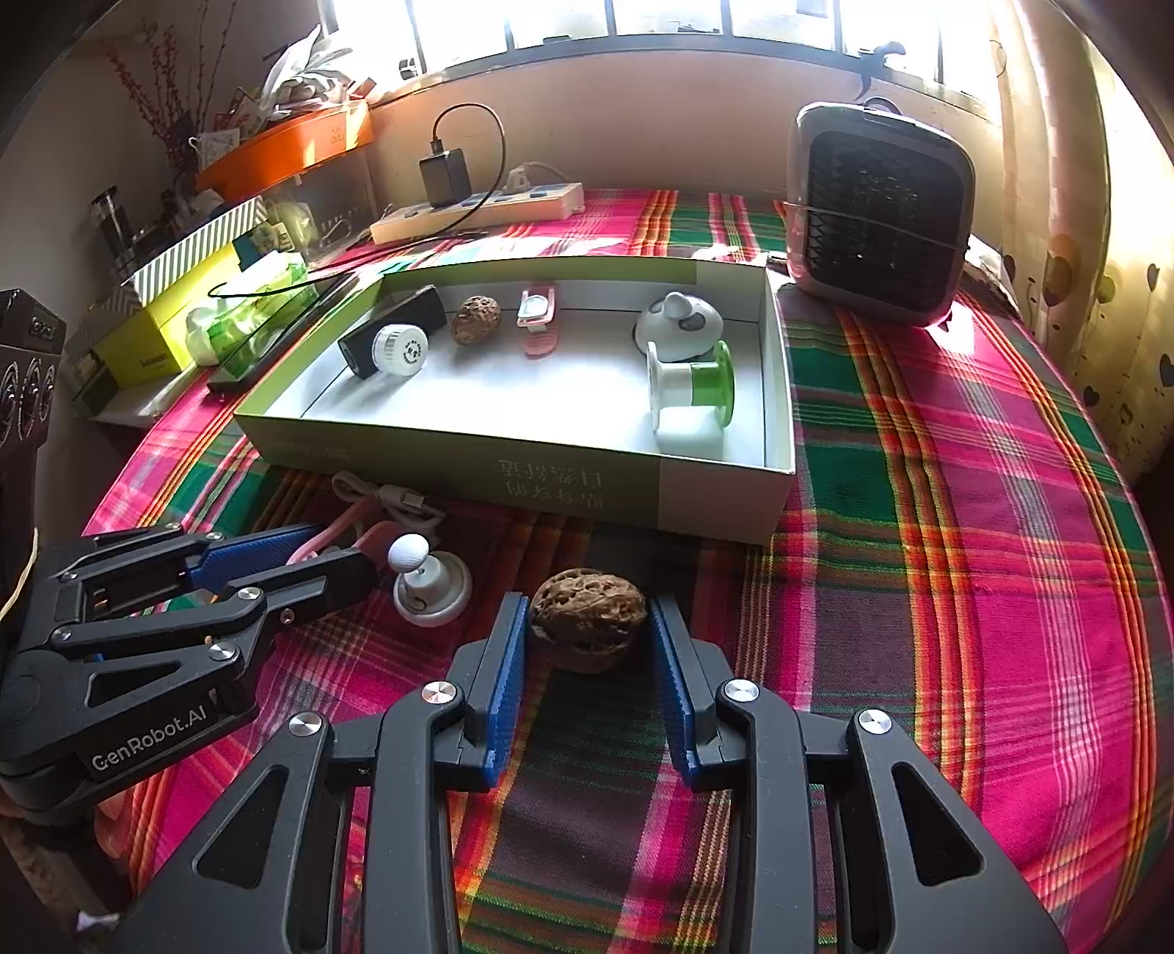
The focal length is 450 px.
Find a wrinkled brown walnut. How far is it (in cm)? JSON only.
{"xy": [585, 614], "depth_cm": 10.4}
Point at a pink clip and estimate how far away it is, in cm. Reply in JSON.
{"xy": [536, 312], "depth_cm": 20.7}
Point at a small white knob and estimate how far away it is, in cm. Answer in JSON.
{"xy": [401, 346], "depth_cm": 21.0}
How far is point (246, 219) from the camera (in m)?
0.35
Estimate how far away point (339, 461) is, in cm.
16.9
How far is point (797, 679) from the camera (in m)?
0.11
